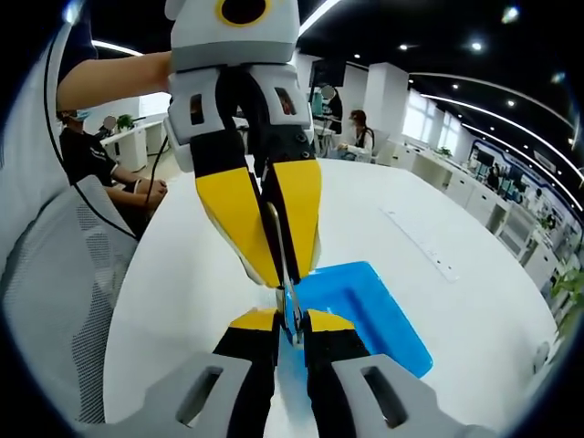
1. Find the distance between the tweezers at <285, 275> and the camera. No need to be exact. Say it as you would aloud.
seven centimetres
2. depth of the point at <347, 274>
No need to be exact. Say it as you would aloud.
twenty-four centimetres
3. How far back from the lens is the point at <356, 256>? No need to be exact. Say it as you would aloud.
thirty-three centimetres
